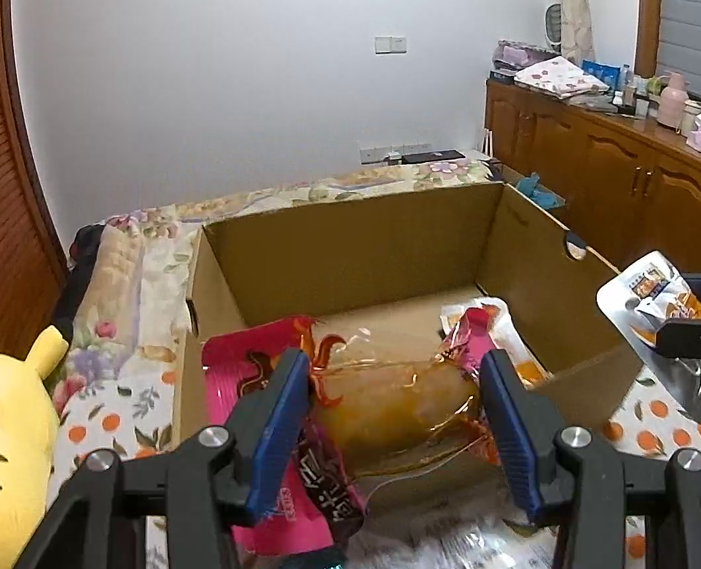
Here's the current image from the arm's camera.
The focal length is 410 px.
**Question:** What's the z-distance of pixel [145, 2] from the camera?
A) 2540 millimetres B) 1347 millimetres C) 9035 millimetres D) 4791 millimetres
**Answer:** B)

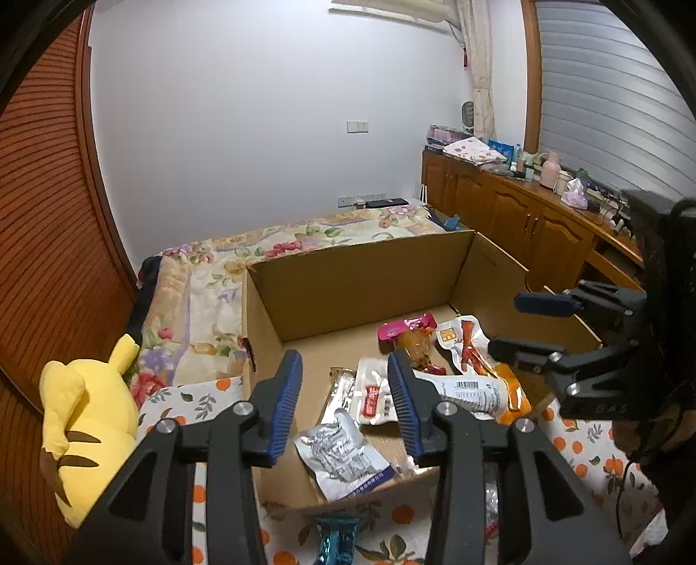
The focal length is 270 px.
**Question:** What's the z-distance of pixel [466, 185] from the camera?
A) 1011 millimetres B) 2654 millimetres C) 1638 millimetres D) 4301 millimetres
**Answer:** C)

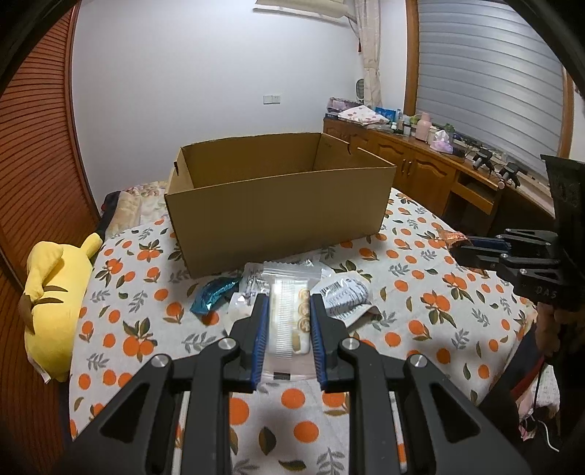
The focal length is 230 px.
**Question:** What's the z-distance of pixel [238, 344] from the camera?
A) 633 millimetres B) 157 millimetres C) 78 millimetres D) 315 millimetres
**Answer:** C)

